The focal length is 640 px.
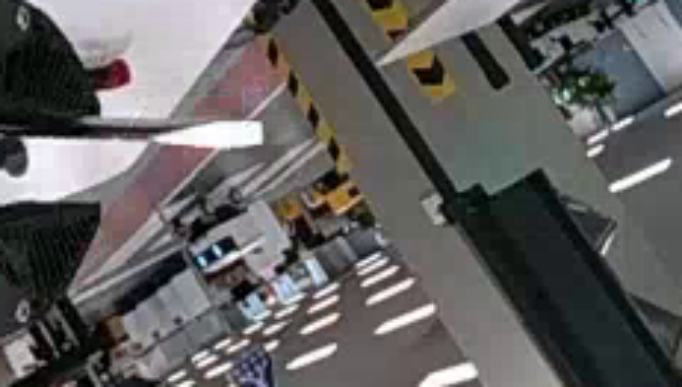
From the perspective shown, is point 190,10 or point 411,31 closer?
point 190,10

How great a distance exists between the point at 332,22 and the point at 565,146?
1.520m

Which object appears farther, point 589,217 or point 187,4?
point 589,217

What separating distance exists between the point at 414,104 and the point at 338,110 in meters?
0.407

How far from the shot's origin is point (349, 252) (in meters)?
13.837

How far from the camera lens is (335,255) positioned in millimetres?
13861

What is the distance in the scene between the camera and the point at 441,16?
1329 millimetres

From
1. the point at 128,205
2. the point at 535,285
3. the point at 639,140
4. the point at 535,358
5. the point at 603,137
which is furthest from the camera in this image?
the point at 603,137

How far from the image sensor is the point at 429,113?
2687mm

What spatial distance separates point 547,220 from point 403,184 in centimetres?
108.5

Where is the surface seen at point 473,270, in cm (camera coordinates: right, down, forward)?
(56.5, 32.7, 281.3)

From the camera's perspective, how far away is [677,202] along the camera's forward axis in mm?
6654

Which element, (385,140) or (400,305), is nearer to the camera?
(385,140)

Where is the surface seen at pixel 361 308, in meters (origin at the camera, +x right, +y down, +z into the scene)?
(0.307, 1.831, 10.375)

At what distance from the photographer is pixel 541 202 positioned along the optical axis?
1831 millimetres

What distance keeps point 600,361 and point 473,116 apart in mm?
1157

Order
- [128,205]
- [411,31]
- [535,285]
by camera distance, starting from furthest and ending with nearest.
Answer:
1. [128,205]
2. [535,285]
3. [411,31]

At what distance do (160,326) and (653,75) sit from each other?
9752 mm

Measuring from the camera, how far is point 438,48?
2.668 metres

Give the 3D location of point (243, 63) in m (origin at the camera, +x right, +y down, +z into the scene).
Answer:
(-0.589, -0.782, 3.788)

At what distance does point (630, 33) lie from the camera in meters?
11.887

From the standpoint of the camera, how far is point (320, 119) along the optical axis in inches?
119.39

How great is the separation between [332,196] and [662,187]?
549.0 centimetres
